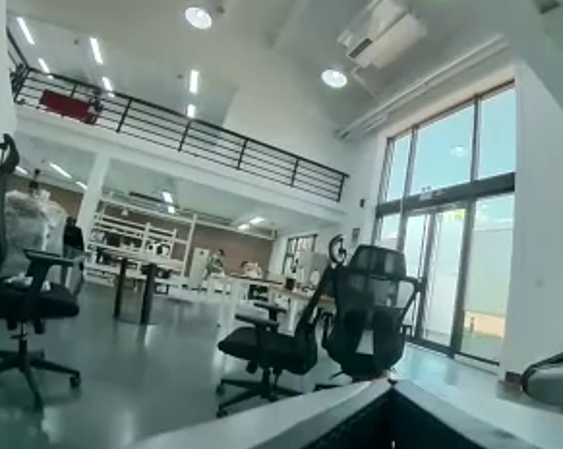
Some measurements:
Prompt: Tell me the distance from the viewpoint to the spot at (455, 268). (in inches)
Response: 150 inches

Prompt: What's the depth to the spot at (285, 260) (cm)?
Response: 736 centimeters

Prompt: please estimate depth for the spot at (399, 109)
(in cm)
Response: 565 centimeters

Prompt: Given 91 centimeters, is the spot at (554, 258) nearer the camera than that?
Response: No

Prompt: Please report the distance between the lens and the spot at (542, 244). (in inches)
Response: 90 inches

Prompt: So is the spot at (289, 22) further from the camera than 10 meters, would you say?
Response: No

